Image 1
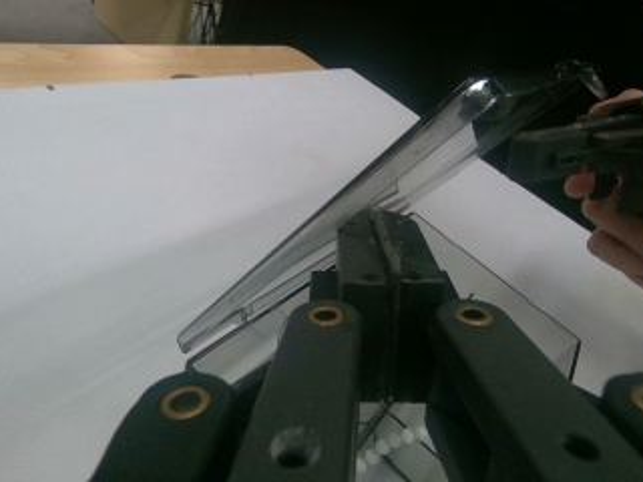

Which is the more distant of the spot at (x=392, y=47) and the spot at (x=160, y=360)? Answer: The spot at (x=392, y=47)
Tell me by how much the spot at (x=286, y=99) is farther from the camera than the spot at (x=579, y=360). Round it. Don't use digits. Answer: Five inches
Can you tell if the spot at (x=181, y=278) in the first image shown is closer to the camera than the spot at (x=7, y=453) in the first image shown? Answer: Nope
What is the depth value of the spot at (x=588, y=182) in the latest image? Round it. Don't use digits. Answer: Ten inches
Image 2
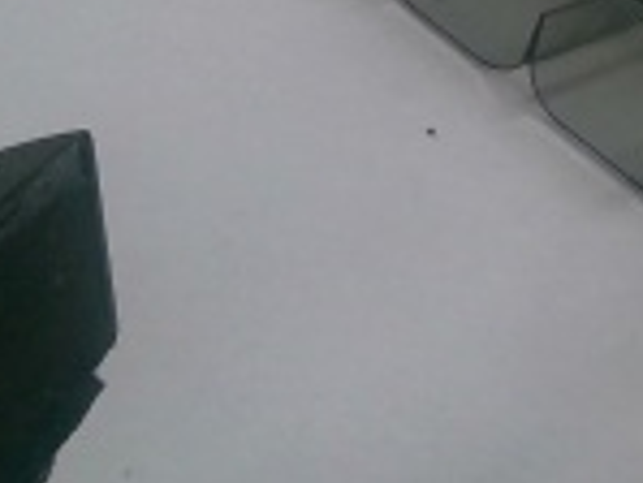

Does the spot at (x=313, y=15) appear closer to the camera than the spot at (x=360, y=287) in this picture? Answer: Nope
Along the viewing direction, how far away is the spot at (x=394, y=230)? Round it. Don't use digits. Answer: Eight inches
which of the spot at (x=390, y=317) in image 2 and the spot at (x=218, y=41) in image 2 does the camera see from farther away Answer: The spot at (x=218, y=41) in image 2
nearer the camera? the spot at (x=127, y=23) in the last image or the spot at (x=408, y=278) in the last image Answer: The spot at (x=408, y=278) in the last image
